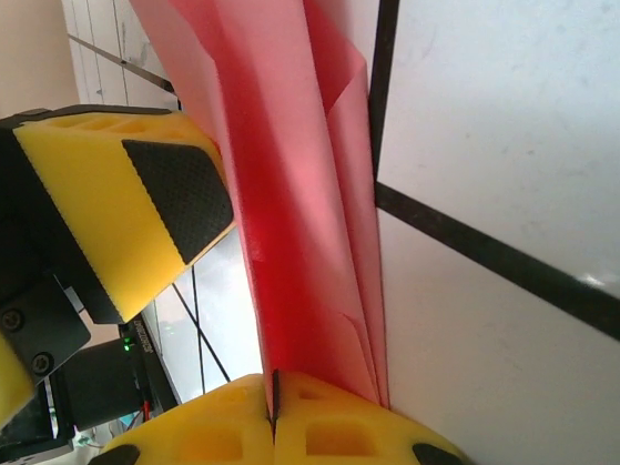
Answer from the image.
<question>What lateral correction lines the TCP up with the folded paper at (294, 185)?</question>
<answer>0.3 centimeters to the right</answer>
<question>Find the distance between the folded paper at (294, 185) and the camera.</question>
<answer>7.2 centimeters</answer>
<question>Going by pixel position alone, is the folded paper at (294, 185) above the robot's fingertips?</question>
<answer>yes</answer>
